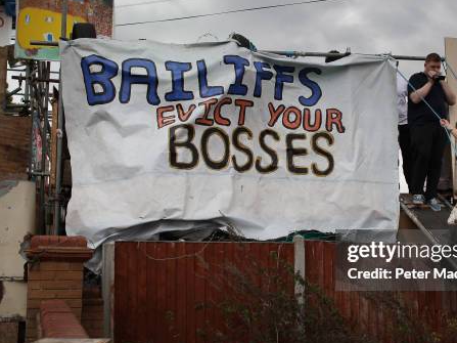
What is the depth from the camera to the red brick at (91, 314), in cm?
716.8
